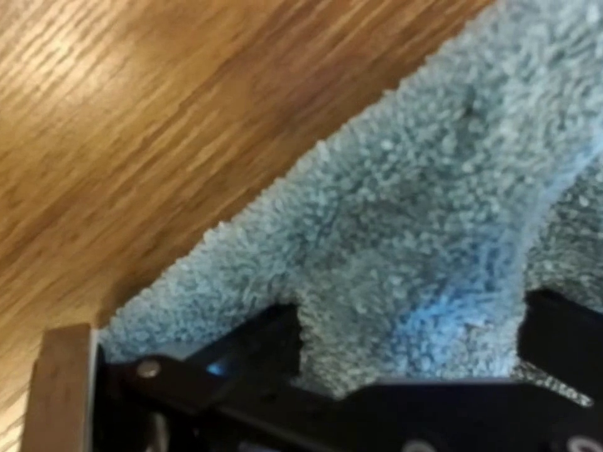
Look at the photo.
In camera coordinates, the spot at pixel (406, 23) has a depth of 10.9 centimetres.
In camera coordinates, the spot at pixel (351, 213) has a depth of 11.8 centimetres.
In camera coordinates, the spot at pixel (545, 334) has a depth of 12.3 centimetres.
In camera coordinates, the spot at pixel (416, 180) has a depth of 11.3 centimetres.
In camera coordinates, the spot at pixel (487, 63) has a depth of 10.2 centimetres.
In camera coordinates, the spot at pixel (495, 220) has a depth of 11.3 centimetres.
